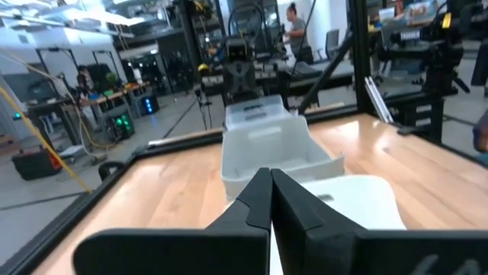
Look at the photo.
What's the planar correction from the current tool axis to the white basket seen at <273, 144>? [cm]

Move 4 centimetres to the right and 10 centimetres down.

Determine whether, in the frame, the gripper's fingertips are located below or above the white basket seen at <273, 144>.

The gripper's fingertips appear below the white basket seen at <273, 144> in the frame.

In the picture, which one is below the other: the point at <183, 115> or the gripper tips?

The gripper tips appear below the point at <183, 115> in the picture.

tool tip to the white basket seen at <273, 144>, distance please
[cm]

My estimate: 33 centimetres.

